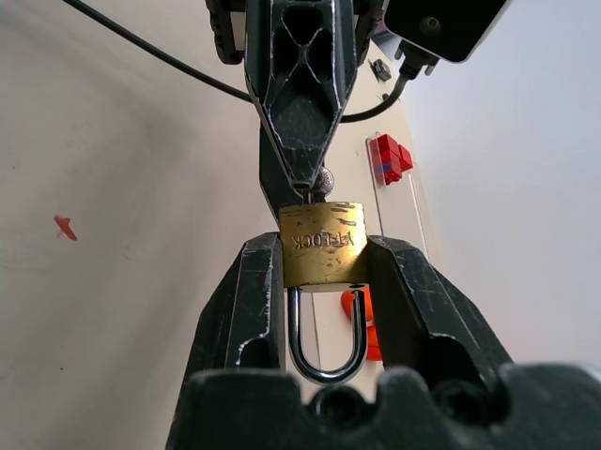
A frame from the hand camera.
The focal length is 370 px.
- So how far away from us is the brass padlock seen at (323, 244) in this picture?
A: 6 cm B: 26 cm C: 10 cm D: 16 cm
- C
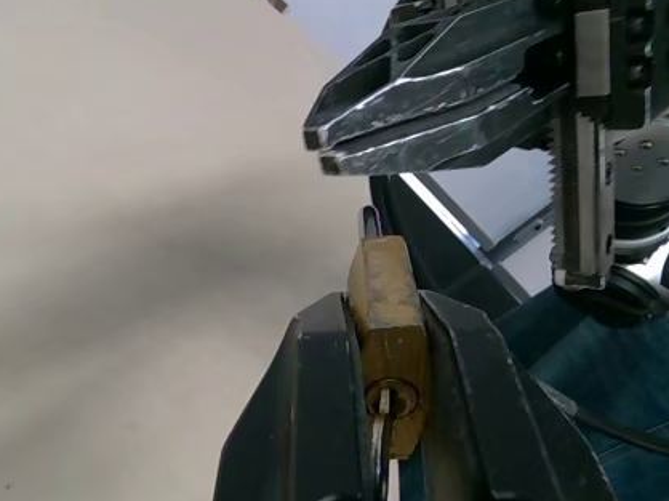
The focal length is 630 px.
- So how far away from us is the brass padlock seen at (386, 341) in this picture?
A: 39 cm B: 18 cm C: 9 cm D: 4 cm
- C
